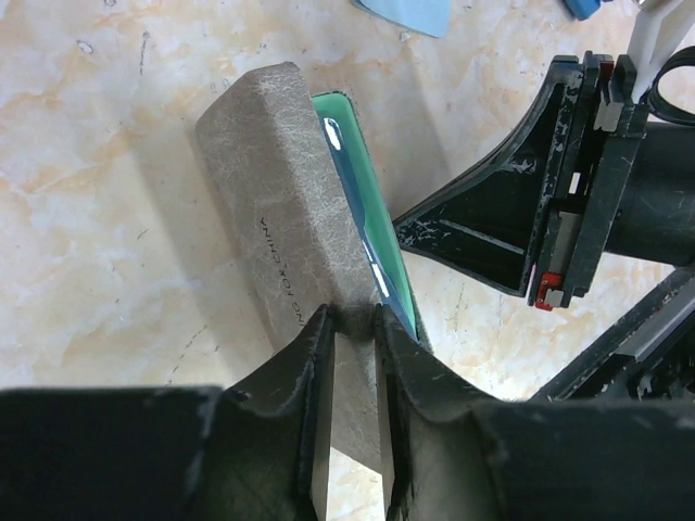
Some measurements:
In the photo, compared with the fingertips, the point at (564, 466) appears lower.
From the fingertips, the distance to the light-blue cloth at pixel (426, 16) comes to 20.4 cm.
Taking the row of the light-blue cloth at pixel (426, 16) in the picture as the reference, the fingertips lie below it.
